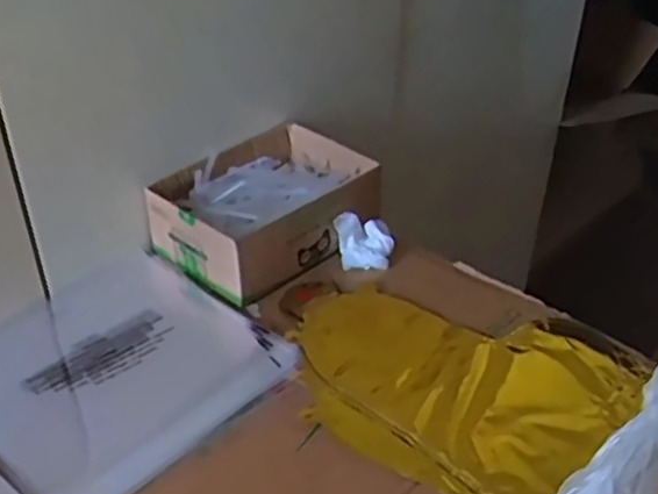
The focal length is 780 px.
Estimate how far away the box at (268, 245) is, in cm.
74.3
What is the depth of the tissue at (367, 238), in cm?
71.2
